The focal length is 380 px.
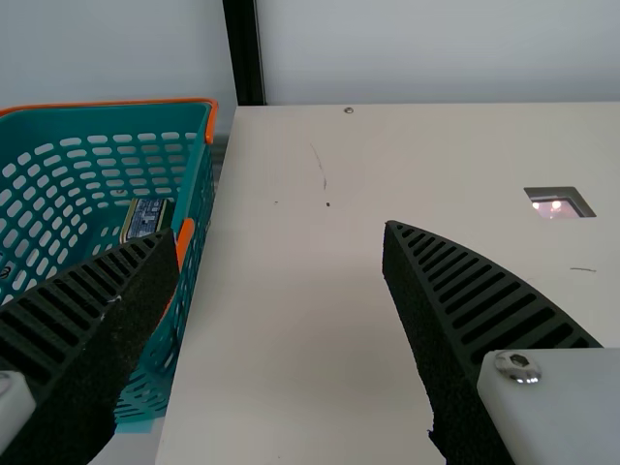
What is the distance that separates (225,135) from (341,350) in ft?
1.547

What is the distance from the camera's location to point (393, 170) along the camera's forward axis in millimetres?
492

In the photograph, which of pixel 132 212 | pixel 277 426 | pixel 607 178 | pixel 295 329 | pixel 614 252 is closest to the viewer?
pixel 277 426

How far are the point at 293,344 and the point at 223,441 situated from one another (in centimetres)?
9.1

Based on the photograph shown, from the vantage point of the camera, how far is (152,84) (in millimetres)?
632

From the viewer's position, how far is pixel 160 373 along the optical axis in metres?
0.299

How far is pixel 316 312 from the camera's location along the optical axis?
353 mm

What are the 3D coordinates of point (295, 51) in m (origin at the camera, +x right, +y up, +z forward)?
(-0.023, 0.281, 0.606)

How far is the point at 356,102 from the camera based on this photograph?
668mm

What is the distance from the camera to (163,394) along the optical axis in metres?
0.318

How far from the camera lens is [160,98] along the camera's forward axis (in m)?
0.645

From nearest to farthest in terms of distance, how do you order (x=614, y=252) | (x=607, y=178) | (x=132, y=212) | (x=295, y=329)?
(x=295, y=329)
(x=614, y=252)
(x=607, y=178)
(x=132, y=212)

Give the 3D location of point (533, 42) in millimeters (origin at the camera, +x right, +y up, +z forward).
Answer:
(356, 294, 596)

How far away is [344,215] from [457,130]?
250mm

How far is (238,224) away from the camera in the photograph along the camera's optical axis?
1.407 ft

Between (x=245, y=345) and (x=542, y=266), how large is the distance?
30.8 centimetres

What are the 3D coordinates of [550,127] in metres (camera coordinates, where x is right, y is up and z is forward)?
(0.360, 0.148, 0.559)

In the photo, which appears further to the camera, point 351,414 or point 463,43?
point 463,43

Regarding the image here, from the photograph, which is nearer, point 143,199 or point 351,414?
point 351,414

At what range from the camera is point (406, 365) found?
12.47 inches

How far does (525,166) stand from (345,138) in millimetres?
244

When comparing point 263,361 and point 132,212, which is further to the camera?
point 132,212

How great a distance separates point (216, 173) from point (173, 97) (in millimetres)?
209
